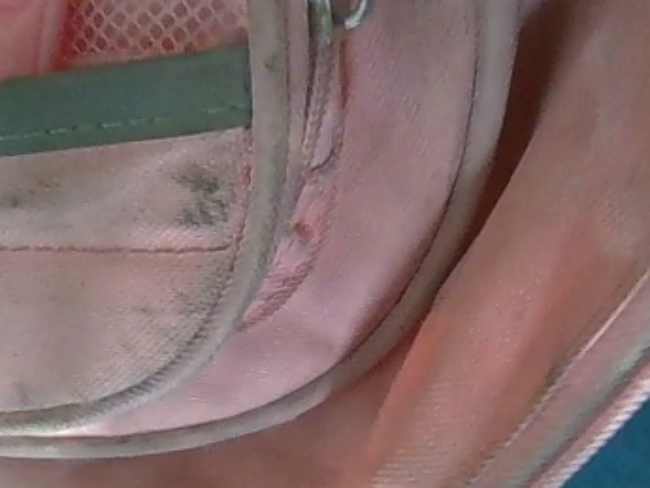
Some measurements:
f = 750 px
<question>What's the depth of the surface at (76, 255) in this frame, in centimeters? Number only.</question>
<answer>12</answer>
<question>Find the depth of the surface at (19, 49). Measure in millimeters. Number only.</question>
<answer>111</answer>
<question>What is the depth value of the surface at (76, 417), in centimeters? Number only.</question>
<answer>13</answer>
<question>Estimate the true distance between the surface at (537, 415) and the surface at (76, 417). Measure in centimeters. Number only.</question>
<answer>8</answer>
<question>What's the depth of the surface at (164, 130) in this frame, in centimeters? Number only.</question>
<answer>11</answer>
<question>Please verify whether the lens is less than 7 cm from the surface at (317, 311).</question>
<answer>nope</answer>
